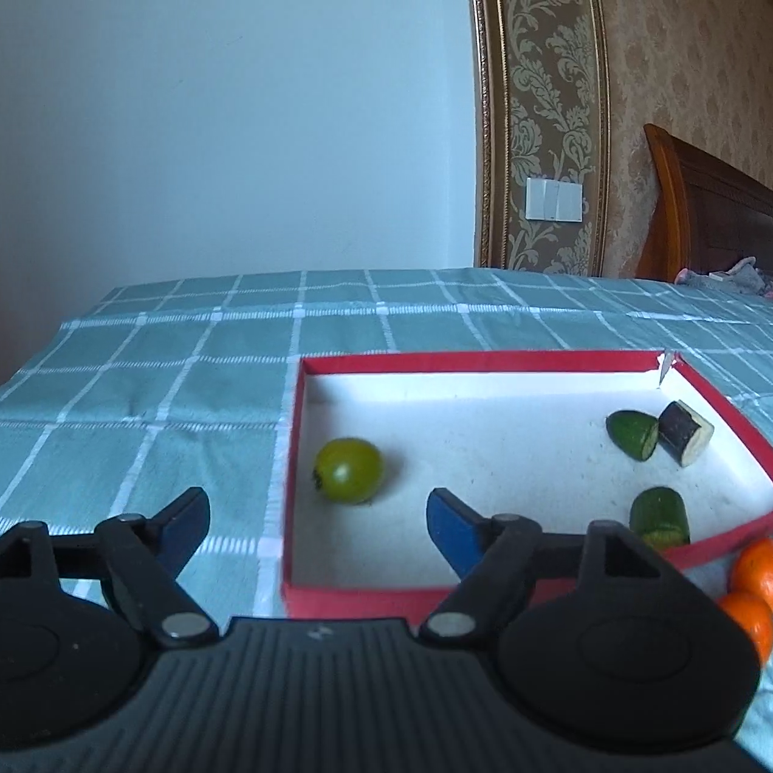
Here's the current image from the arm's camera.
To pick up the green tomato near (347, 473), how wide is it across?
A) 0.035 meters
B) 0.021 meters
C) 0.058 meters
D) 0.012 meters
A)
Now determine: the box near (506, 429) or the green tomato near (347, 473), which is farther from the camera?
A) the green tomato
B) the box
B)
